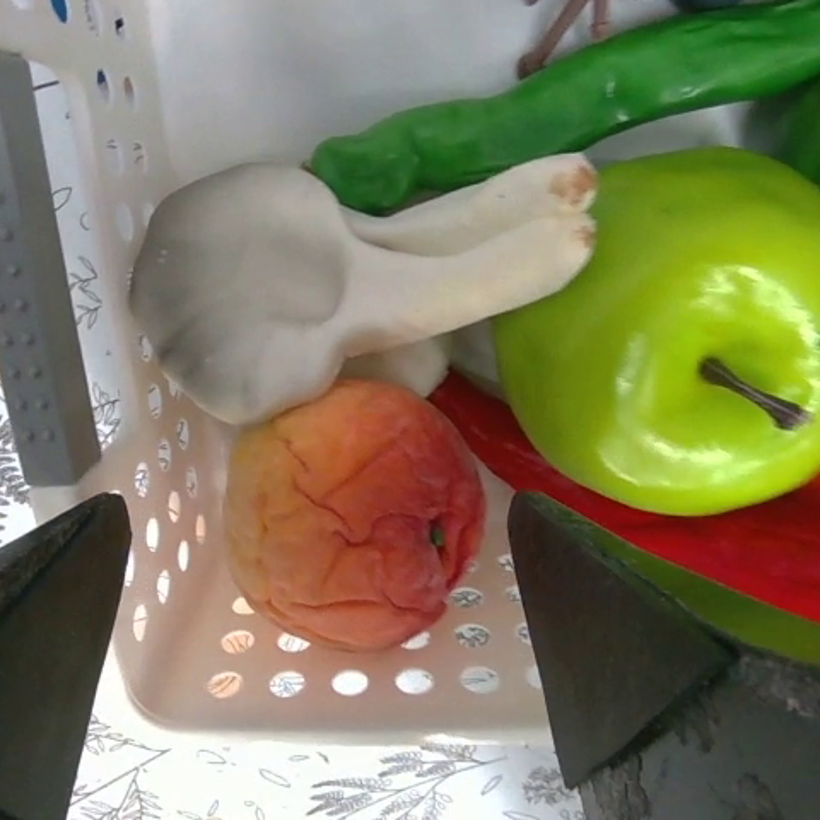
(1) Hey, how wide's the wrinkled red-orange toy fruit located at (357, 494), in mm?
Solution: approximately 61 mm
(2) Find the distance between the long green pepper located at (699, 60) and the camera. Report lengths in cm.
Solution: approximately 16.4 cm
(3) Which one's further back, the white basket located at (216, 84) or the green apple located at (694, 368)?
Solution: the white basket
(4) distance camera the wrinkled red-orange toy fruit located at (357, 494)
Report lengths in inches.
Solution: approximately 6.0 in
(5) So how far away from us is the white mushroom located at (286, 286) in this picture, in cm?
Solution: approximately 17.0 cm
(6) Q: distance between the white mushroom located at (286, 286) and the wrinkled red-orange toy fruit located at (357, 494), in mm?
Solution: approximately 52 mm
